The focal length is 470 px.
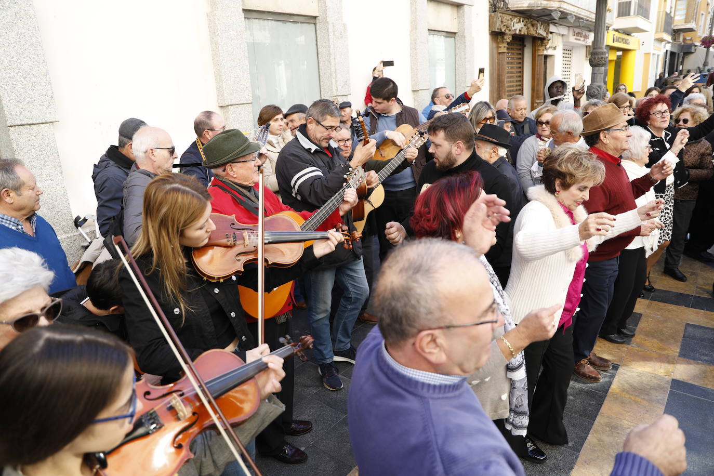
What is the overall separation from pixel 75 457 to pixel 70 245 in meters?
3.44

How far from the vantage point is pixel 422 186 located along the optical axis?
3.52m

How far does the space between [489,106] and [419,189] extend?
2.01 metres

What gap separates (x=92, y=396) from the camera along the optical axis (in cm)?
107

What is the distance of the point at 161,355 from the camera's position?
1.91 m

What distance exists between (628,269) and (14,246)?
435 centimetres

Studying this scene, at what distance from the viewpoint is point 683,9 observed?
33.7m

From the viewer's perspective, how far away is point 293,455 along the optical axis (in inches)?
109

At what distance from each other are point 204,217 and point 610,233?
2.40 meters

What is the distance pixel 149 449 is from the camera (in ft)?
4.38

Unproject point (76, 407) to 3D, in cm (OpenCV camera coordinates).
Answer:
(-62, 37, 105)

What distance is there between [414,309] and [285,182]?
96.4 inches

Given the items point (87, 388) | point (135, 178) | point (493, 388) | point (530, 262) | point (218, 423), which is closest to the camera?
point (87, 388)

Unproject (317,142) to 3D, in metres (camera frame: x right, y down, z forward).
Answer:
(-0.29, -0.69, 3.43)

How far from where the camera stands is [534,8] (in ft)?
38.8

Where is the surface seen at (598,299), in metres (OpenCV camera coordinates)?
(1.76, 0.44, 3.46)

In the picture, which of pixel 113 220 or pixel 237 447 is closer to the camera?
pixel 237 447

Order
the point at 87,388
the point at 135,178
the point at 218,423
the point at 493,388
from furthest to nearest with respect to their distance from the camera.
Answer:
the point at 135,178
the point at 493,388
the point at 218,423
the point at 87,388

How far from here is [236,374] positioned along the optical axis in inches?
64.6

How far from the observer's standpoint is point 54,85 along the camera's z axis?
3.96 m

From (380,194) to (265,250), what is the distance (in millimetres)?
2113

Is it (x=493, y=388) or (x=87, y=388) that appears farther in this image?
(x=493, y=388)

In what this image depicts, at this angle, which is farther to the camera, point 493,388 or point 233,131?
point 233,131
